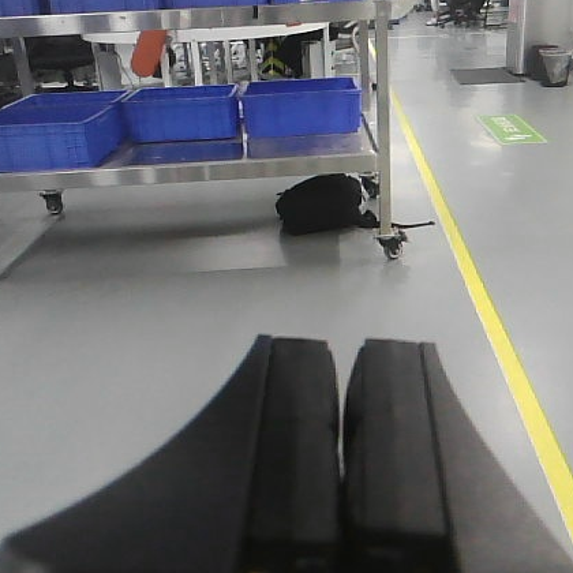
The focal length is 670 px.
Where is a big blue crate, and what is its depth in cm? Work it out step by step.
Location: (304, 107)
Edge pixels: (244, 110), (361, 104)
Apparent span = √((361 − 244)² + (110 − 104)²) = 117 px
Actual span ≈ 43.8 cm
Distance from the camera = focal length × actual span ÷ apparent span = 670 × 43.8 ÷ 117 = 250.8 cm
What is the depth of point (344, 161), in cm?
222.2
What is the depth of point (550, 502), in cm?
129.9
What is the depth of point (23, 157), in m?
2.22
